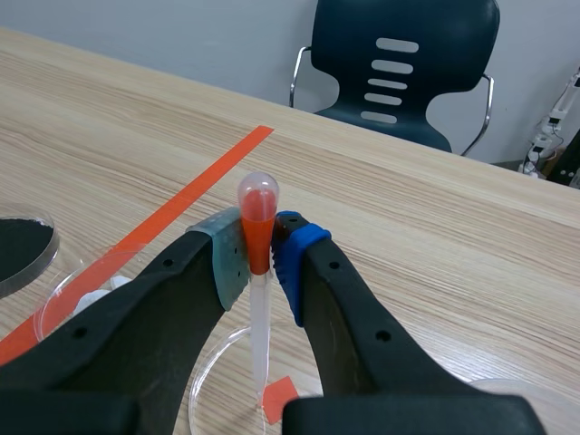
Prompt: I want the one farther from the camera, the surface at column 284, row 328 or the pipette at column 256, row 227. Tell me briefly.
Response: Probably the surface at column 284, row 328.

Prompt: Depth estimate for the surface at column 378, row 69, please. Tell me briefly.
Response: 982 mm or so.

Prompt: Find the distance between the surface at column 533, row 172 and the camera. Answer in a sentence.
Response: It's about 1522 mm away.

